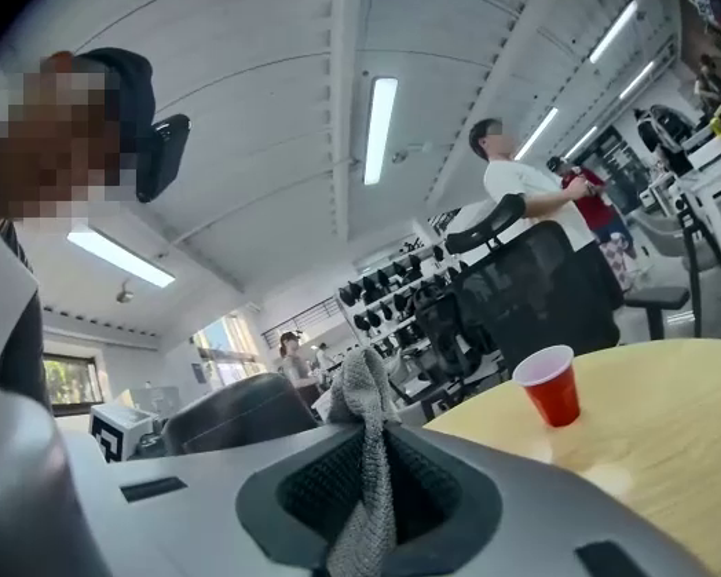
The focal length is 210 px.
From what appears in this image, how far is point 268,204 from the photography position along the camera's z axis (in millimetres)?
2372

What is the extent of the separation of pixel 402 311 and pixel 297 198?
2036mm

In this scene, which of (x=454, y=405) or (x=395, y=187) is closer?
(x=454, y=405)

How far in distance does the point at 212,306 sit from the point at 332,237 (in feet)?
7.747

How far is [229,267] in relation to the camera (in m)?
2.845

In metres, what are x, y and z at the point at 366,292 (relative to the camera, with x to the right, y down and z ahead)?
(0.084, 0.056, 2.889)

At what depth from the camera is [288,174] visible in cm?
216.3

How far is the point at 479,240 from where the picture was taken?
0.784 m

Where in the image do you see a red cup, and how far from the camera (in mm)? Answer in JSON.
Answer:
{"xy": [552, 384], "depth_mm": 147}

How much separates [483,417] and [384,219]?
3.951 meters

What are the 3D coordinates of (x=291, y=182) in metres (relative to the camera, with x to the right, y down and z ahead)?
(-0.801, -1.229, 2.270)

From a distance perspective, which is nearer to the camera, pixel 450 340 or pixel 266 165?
pixel 450 340

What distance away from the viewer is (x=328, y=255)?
3.692 m

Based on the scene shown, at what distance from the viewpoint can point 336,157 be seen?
214.1cm

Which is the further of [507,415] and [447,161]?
[447,161]

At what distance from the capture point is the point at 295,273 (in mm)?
3544

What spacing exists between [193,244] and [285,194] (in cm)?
124.0

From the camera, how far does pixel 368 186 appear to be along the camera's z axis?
2949mm
